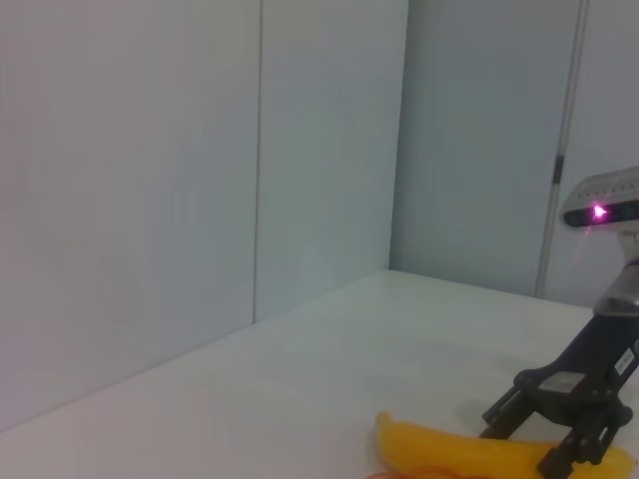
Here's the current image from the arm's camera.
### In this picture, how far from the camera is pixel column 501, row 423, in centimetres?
about 50.2 centimetres

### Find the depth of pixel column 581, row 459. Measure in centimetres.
about 43.2 centimetres

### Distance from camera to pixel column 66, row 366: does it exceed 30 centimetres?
yes

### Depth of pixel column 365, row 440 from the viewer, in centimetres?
about 52.9 centimetres

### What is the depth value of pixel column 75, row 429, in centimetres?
about 52.8 centimetres

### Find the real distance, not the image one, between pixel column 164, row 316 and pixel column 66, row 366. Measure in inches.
about 4.8 inches

